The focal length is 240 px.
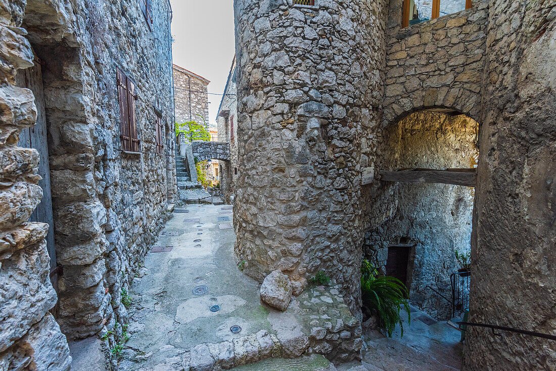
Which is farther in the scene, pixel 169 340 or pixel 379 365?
pixel 379 365

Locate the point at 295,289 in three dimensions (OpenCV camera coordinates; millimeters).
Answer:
(226, 1353, 3162)

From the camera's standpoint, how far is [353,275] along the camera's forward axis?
3936mm

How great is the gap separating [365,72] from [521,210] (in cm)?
262

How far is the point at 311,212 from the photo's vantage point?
3.30 metres

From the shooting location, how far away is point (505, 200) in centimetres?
285

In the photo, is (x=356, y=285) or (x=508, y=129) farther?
(x=356, y=285)

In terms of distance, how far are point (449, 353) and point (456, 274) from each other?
3.56 m

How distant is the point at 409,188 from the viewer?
649 centimetres

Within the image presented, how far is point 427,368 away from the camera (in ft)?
13.1

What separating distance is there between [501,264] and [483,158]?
1.37 m

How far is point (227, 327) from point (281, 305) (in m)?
0.65

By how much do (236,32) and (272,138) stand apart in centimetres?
194

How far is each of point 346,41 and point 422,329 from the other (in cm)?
607

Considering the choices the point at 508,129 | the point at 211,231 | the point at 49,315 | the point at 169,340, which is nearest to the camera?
the point at 49,315

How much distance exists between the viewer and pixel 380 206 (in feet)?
17.1

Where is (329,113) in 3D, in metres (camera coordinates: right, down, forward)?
(0.70, -0.97, 3.31)

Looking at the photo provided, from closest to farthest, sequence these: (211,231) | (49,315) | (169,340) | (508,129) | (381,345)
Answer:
(49,315), (169,340), (508,129), (381,345), (211,231)

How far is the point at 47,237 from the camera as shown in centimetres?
177

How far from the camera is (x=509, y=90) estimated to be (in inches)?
112

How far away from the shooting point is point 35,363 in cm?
112

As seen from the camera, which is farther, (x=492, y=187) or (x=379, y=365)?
(x=379, y=365)

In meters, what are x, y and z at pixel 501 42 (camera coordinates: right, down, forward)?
(2.83, -1.80, 3.08)
